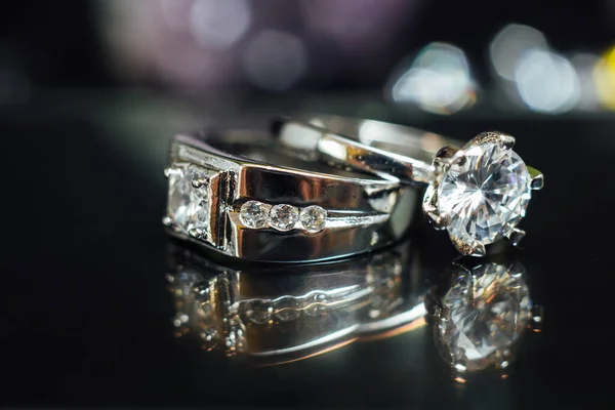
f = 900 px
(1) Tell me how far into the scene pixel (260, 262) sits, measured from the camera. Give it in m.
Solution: 0.072 m
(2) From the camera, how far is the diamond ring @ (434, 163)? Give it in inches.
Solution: 2.7 in
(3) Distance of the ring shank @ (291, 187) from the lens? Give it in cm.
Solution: 7.0 cm
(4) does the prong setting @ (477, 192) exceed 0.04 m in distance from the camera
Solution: Yes
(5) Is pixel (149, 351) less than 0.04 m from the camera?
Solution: No
